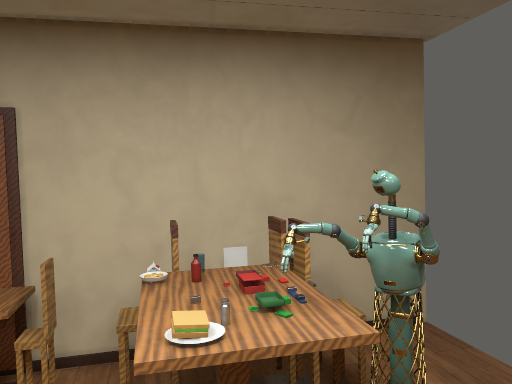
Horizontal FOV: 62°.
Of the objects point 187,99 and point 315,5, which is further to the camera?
point 187,99

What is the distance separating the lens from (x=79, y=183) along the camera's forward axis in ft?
12.250

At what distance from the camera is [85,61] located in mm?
3709

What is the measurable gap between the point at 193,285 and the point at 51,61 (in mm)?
2365

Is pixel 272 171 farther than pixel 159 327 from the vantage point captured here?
Yes

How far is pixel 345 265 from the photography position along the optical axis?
435.7 cm

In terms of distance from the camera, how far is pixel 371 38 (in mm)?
4333

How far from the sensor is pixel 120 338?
3.009 metres

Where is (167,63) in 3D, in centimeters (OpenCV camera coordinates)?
(-80.0, -116.2, 387.2)

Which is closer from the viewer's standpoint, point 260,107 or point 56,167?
point 56,167

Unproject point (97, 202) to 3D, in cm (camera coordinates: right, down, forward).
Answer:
(-139.7, 9.3, 377.4)

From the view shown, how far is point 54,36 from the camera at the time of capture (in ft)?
11.957

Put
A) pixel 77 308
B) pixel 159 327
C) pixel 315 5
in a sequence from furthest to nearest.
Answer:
pixel 77 308 → pixel 315 5 → pixel 159 327

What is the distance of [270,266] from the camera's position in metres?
3.173

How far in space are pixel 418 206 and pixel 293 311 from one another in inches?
112.95

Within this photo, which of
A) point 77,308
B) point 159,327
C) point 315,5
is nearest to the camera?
point 159,327

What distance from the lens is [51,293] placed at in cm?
315.7

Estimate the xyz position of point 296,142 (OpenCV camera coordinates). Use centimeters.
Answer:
(39.6, -48.4, 418.6)

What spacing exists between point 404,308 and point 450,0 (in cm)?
258.0

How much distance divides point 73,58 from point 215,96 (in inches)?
49.52

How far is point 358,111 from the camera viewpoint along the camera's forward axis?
4.329m

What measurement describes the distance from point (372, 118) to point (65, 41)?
2.954m

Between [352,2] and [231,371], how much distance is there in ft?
9.496
